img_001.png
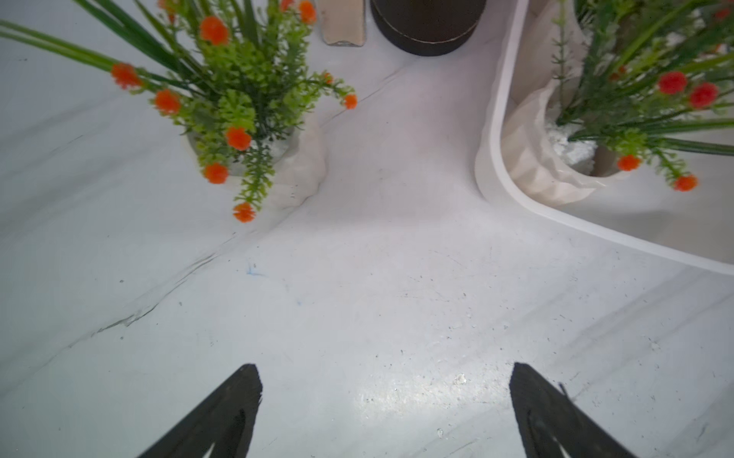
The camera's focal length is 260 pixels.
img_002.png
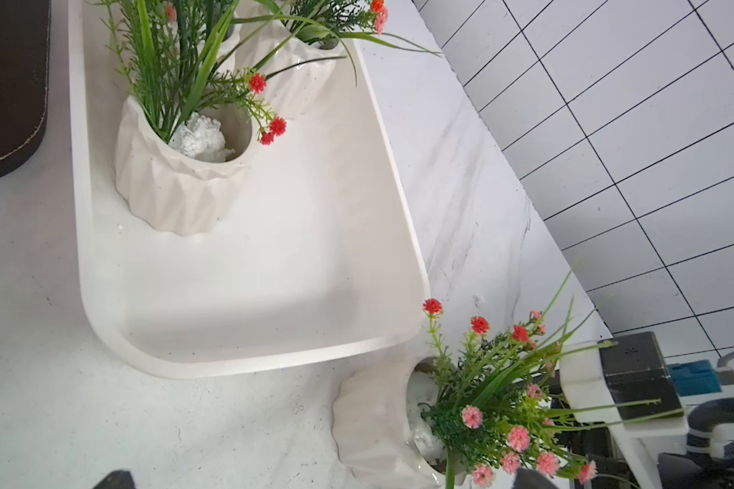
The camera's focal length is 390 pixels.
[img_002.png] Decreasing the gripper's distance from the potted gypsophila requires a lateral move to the left.
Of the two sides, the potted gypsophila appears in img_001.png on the left.
